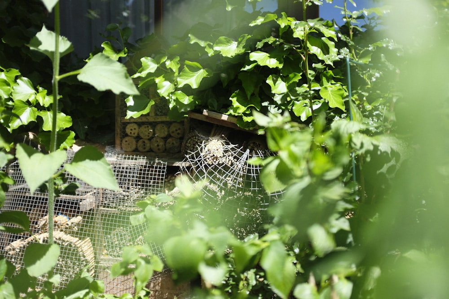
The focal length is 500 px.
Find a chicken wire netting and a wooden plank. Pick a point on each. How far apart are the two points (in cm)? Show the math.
Chicken wire netting: at (231, 182), depth ≈ 184.8 cm
Wooden plank: at (220, 116), depth ≈ 199.3 cm
Difference across the image ≈ 25.6 cm
Depth difference = 199.3 - 184.8 = 14.5 cm
Straight-line distance = sqrt(difference across the image^2 + depth difference^2) = sqrt(25.6^2 + 14.5^2) = 29.4 cm
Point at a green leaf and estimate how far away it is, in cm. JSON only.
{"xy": [107, 75], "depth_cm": 97.1}
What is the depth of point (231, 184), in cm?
186.4
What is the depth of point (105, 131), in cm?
256.6
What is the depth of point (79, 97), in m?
2.530
